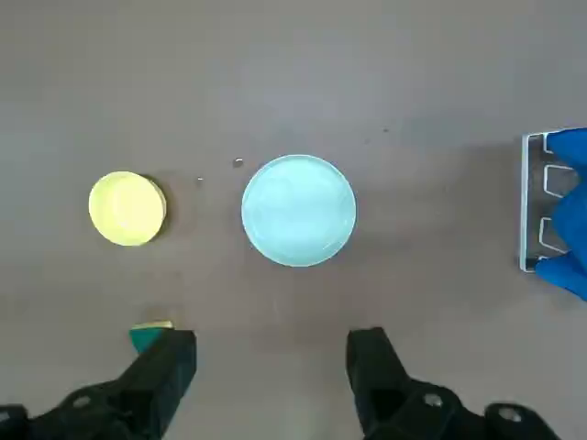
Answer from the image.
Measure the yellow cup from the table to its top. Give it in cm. 3.8
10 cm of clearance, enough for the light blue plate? no
